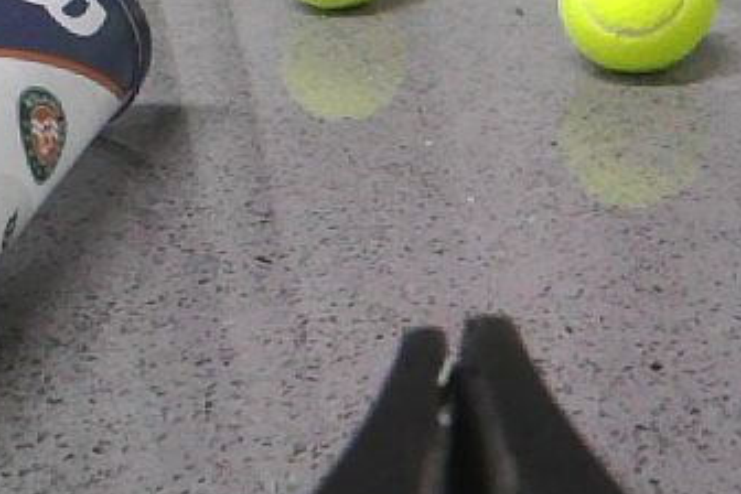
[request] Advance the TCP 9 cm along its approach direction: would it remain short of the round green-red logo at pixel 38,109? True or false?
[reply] True.
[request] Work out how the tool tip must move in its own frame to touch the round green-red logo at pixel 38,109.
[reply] 132 mm left, 48 mm down, 219 mm forward.
